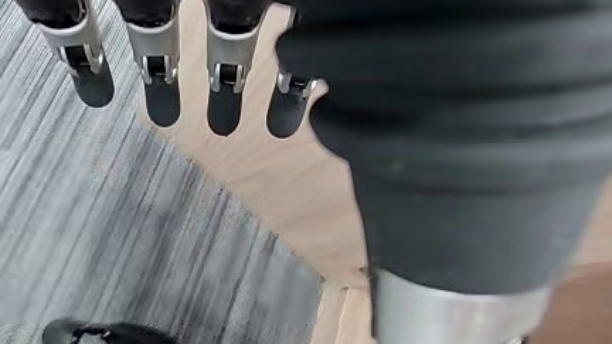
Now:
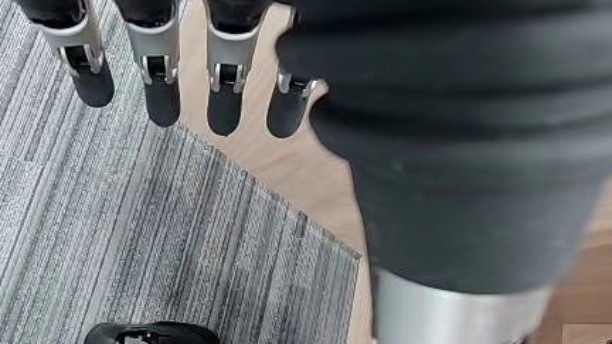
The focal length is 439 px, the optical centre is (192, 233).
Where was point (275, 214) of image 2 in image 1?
[246, 229]
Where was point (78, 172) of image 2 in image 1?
[54, 166]
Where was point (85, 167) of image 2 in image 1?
[62, 163]
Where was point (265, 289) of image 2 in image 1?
[229, 302]
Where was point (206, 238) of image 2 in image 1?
[176, 246]
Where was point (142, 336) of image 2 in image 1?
[100, 334]
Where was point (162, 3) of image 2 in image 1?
on the gripper
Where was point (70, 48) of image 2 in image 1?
on the gripper
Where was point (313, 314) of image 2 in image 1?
[275, 331]
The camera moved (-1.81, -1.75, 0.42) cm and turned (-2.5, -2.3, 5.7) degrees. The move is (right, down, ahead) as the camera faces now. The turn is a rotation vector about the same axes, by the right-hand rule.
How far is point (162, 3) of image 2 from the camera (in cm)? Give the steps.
In image 1: it moves with the camera, so can't triangulate
Depth ~ 9.3 cm
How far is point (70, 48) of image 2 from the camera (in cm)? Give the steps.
In image 1: it moves with the camera, so can't triangulate
Depth ~ 14.6 cm
